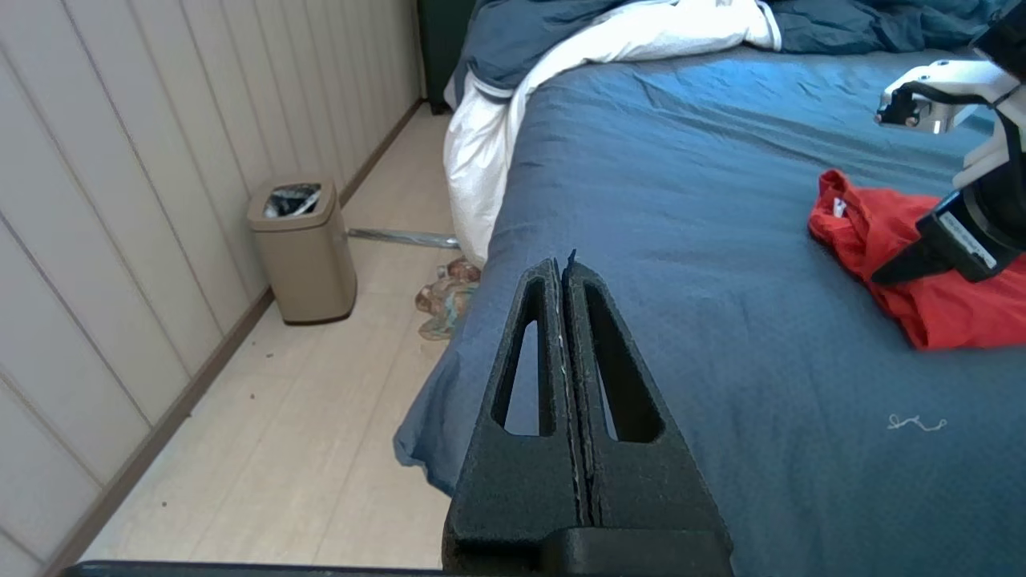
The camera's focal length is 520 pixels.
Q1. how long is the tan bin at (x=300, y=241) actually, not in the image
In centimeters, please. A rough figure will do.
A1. Approximately 33 centimeters.

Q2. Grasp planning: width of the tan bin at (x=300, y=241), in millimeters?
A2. 175 millimeters wide.

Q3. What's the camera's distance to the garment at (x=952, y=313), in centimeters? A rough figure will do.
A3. I'd estimate 37 centimeters.

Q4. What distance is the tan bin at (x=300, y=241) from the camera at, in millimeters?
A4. About 1068 millimeters.

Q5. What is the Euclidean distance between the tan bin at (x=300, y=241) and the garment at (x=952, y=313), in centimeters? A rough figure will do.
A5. Straight line: 103 centimeters.

